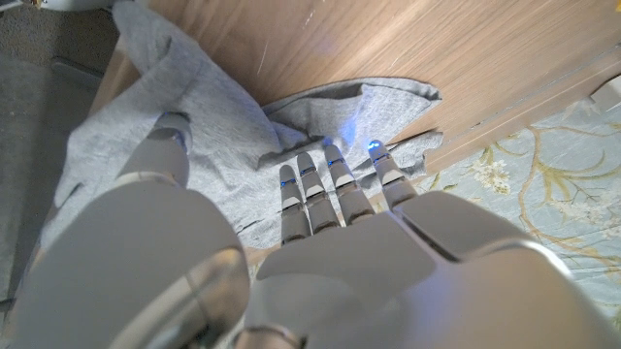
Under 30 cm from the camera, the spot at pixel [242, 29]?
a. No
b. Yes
b. Yes
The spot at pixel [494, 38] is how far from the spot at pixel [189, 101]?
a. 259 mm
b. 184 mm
a. 259 mm
